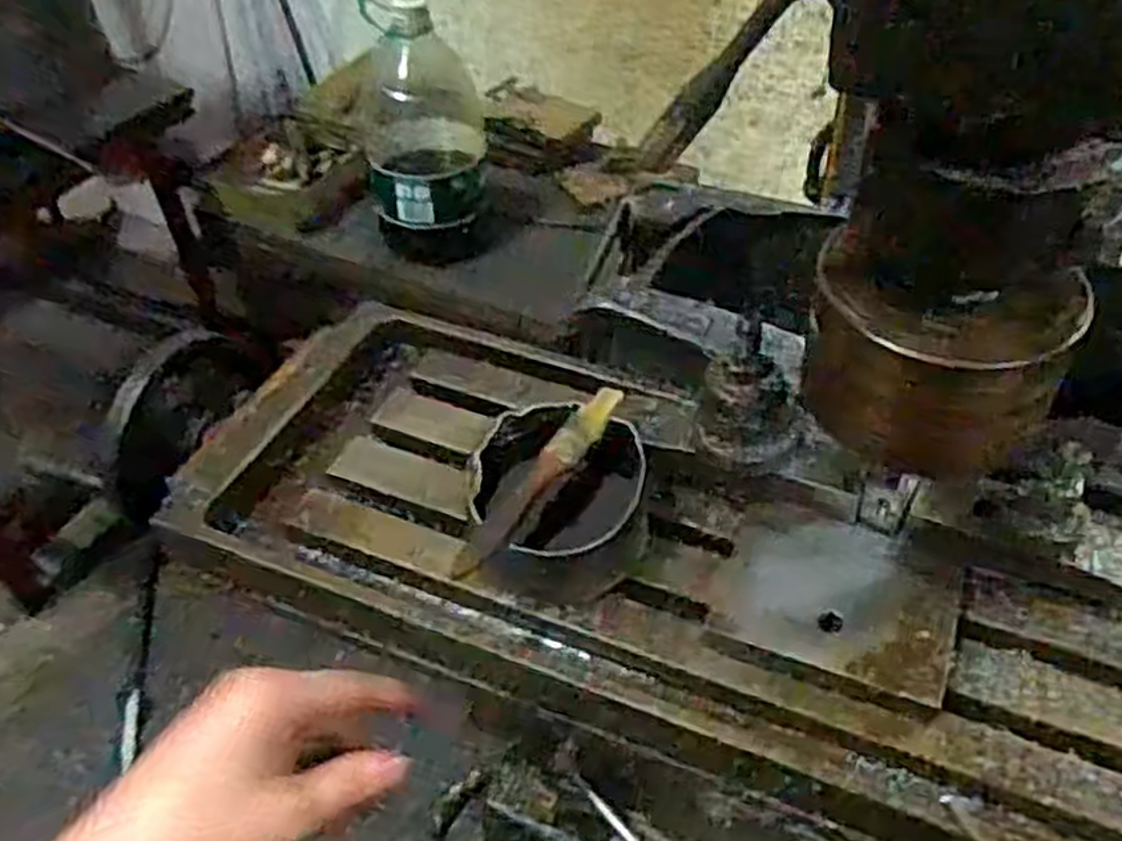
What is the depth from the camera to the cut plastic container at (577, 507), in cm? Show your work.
Edges: (555, 403), (555, 603)
Physical span across the line of sight ≈ 11.7 cm
Span in pixels = 603 - 403 = 200 px
Focal length ≈ 960 px
Distance from the camera = focal length · physical span / span in pixels = 960 · 11.7 / 200 = 56.2 cm
